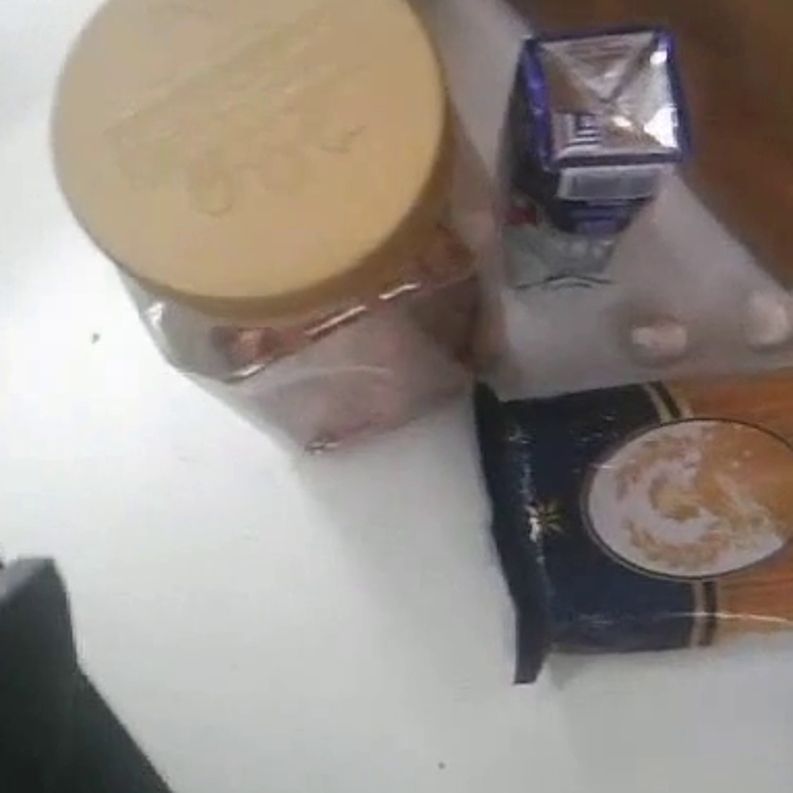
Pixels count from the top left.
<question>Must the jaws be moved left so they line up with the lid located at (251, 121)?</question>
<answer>Yep</answer>
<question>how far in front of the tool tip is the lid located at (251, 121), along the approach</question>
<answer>~136 millimetres</answer>
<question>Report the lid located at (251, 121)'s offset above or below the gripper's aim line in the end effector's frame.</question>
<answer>Up: 46 millimetres</answer>
